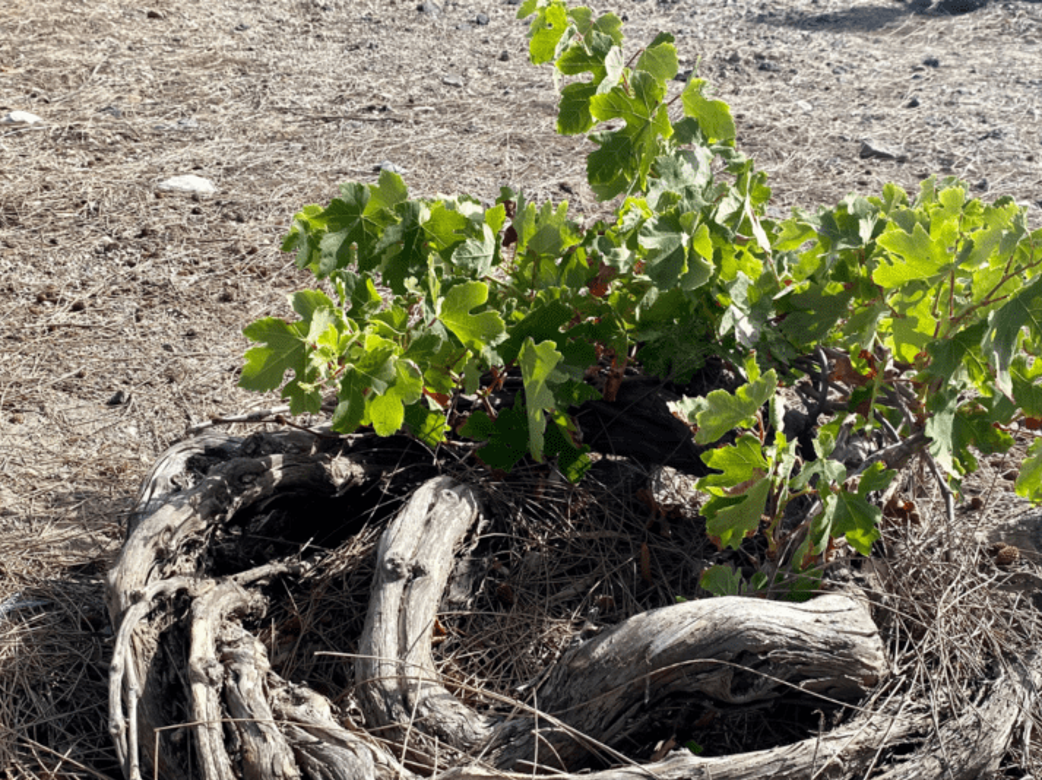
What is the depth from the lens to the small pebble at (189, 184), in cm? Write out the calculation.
Edge pixels: (157, 184), (216, 188)
Actual span across the view ≈ 28.6 cm
Span in pixels = sqrt((216 - 157)^2 + (188 - 184)^2) = 59 px
Focal length ≈ 1000 px
Distance from the camera = focal length * actual span / span in pixels = 1000 * 28.6 / 59 = 484.7 cm
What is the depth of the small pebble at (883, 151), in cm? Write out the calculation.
Edge pixels: (859, 150), (907, 155)
Actual span across the view ≈ 25.6 cm
Span in pixels = sqrt((907 - 859)^2 + (155 - 150)^2) = 48 px
Distance from the camera = focal length * actual span / span in pixels = 1000 * 25.6 / 48 = 533.3 cm
